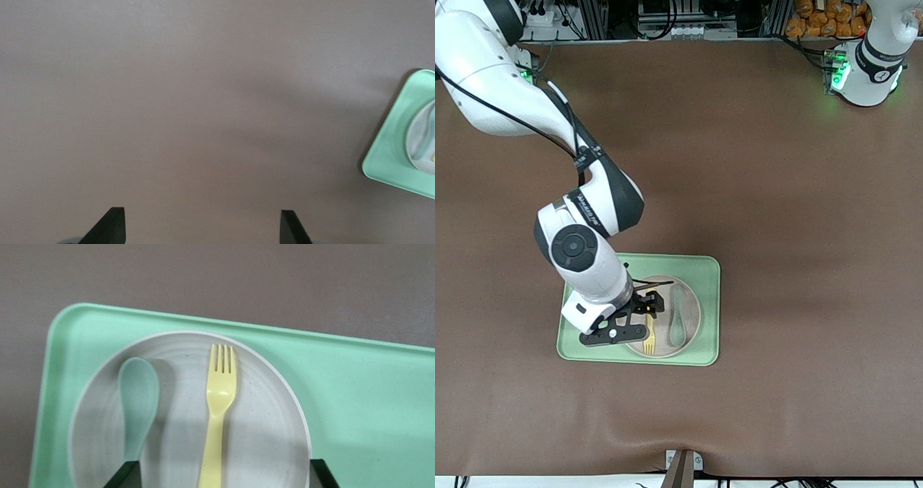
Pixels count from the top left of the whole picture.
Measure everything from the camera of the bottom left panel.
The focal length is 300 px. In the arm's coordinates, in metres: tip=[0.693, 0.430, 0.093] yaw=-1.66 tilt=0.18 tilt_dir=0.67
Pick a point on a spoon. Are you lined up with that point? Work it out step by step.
Spoon: pixel (139, 396)
Where the gripper would land: (244, 430)
Error right in the picture ≈ -0.090 m
Error up in the picture ≈ 0.030 m
Picture right, in the arm's axes = (cos(yaw), sin(yaw)) = (cos(-1.66), sin(-1.66)) = (-0.089, -0.996)
Picture up, in the arm's axes = (-sin(yaw), cos(yaw)) = (0.996, -0.089)
Move = error right · picture right + error up · picture up = -0.090 · (-0.089, -0.996) + 0.030 · (0.996, -0.089) = (0.038, 0.087) m
New position = tip + move = (0.693, 0.430) + (0.038, 0.087) = (0.731, 0.517) m
Distance to move = √(0.038² + 0.087²) = 0.095 m
Lined up (within 0.02 m)? 0.095 ≥ 0.02, so no
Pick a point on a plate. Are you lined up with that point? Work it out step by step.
Plate: pixel (266, 419)
Where the gripper would land: (244, 430)
Error right in the picture ≈ 0.018 m
Error up in the picture ≈ 0.010 m
Picture right, in the arm's axes = (cos(yaw), sin(yaw)) = (cos(-1.66), sin(-1.66)) = (-0.089, -0.996)
Picture up, in the arm's axes = (-sin(yaw), cos(yaw)) = (0.996, -0.089)
Move = error right · picture right + error up · picture up = 0.018 · (-0.089, -0.996) + 0.010 · (0.996, -0.089) = (0.008, -0.019) m
New position = tip + move = (0.693, 0.430) + (0.008, -0.019) = (0.701, 0.411) m
Distance to move = √(0.008² + (-0.019)²) = 0.021 m
Lined up (within 0.02 m)? 0.021 ≥ 0.02, so no
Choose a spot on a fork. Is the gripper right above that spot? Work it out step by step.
Fork: pixel (217, 435)
Where the gripper would land: (244, 430)
Error right in the picture ≈ -0.022 m
Error up in the picture ≈ -0.002 m
Picture right, in the arm's axes = (cos(yaw), sin(yaw)) = (cos(-1.66), sin(-1.66)) = (-0.089, -0.996)
Picture up, in the arm's axes = (-sin(yaw), cos(yaw)) = (0.996, -0.089)
Move = error right · picture right + error up · picture up = -0.022 · (-0.089, -0.996) + (-0.002) · (0.996, -0.089) = (0.000, 0.022) m
New position = tip + move = (0.693, 0.430) + (0.000, 0.022) = (0.693, 0.452) m
Distance to move = √(0.000² + 0.022²) = 0.022 m
Lined up (within 0.02 m)? 0.022 ≥ 0.02, so no
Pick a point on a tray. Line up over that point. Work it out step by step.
Tray: pixel (396, 403)
Where the gripper would land: (244, 430)
Error right in the picture ≈ 0.126 m
Error up in the picture ≈ 0.022 m
Picture right, in the arm's axes = (cos(yaw), sin(yaw)) = (cos(-1.66), sin(-1.66)) = (-0.089, -0.996)
Picture up, in the arm's axes = (-sin(yaw), cos(yaw)) = (0.996, -0.089)
Move = error right · picture right + error up · picture up = 0.126 · (-0.089, -0.996) + 0.022 · (0.996, -0.089) = (0.011, -0.127) m
New position = tip + move = (0.693, 0.430) + (0.011, -0.127) = (0.704, 0.303) m
Distance to move = √(0.011² + (-0.127)²) = 0.127 m
Lined up before moving (within 0.02 m)? 0.127 ≥ 0.02, so no
